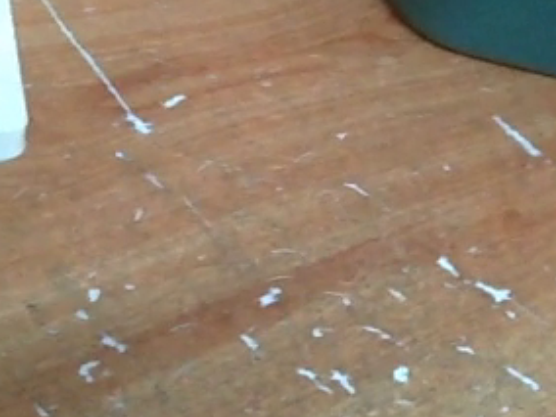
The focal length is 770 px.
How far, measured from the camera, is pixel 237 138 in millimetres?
287

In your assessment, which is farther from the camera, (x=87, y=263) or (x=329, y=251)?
(x=329, y=251)

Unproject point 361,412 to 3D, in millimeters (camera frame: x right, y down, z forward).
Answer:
(26, 62, 241)

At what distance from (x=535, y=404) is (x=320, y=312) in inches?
3.19

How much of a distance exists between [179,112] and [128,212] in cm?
5.0

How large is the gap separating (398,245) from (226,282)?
70 mm

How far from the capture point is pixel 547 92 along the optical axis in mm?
371

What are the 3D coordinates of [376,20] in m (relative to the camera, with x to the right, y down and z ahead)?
(0.047, -0.090, 0.358)

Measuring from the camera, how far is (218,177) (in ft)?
0.898

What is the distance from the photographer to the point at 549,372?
27.3 centimetres

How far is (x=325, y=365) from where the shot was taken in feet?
0.808

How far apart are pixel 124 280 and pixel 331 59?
0.474 feet

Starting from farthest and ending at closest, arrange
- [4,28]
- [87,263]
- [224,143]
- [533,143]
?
[533,143] → [224,143] → [4,28] → [87,263]

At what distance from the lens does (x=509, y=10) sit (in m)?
0.328

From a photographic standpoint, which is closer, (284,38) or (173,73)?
(173,73)

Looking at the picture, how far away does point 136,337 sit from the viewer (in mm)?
231

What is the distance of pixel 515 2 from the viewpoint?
1.059 feet

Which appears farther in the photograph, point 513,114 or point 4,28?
point 513,114

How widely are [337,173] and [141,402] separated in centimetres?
11.7

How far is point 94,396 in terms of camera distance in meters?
0.217

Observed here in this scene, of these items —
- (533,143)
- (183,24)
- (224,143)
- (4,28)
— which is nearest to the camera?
(4,28)

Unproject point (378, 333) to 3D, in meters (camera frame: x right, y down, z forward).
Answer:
(0.034, 0.041, 0.260)

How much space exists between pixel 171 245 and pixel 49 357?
0.173 ft
